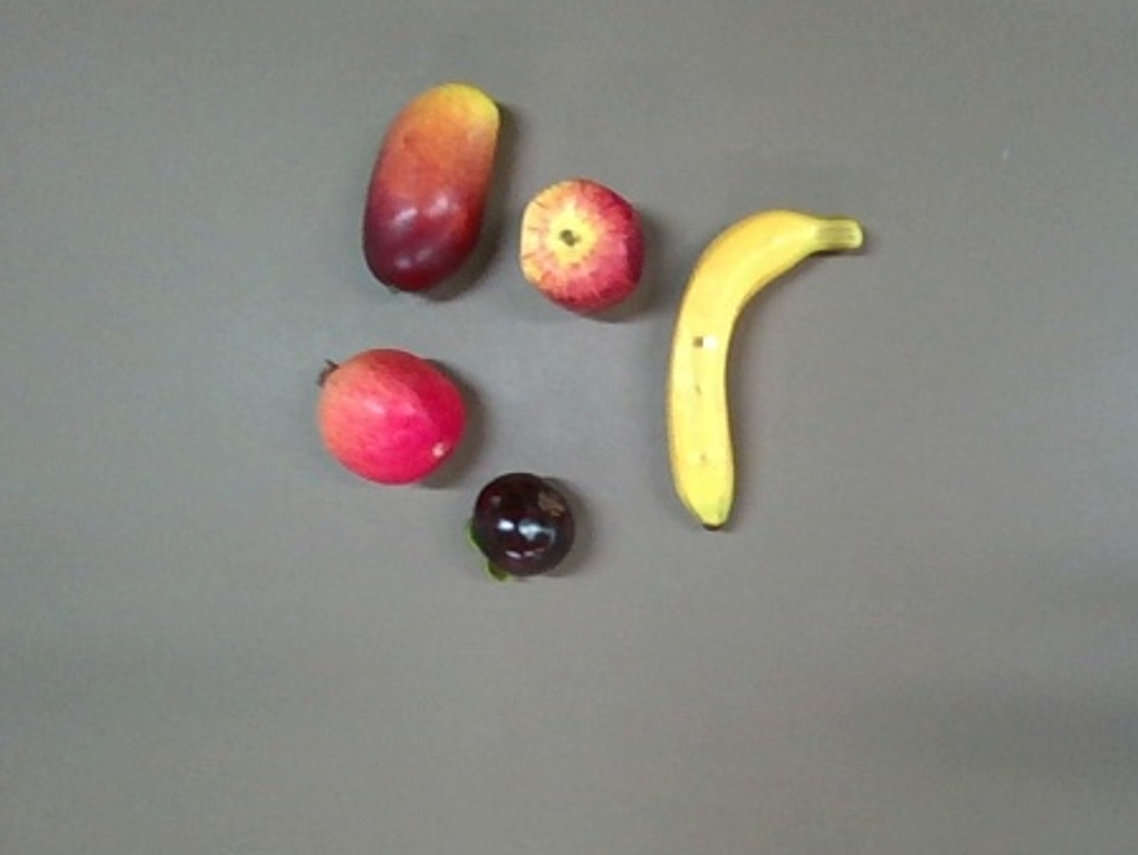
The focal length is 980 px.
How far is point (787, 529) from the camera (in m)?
0.591
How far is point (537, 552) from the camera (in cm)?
56.1
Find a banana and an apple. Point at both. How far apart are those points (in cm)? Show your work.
Banana: at (719, 357), depth ~ 54.9 cm
Apple: at (577, 249), depth ~ 52.5 cm
Gap in the image plane ~ 9.3 cm
Depth gap = 54.9 - 52.5 = 2.4 cm
Total distance = sqrt(gap in the image plane**2 + depth gap**2) = sqrt(9.3**2 + 2.4**2) = 9.6 cm
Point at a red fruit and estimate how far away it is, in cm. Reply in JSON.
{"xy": [388, 416], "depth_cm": 54.0}
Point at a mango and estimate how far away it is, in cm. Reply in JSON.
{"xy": [431, 183], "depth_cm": 53.9}
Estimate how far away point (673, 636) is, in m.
0.604
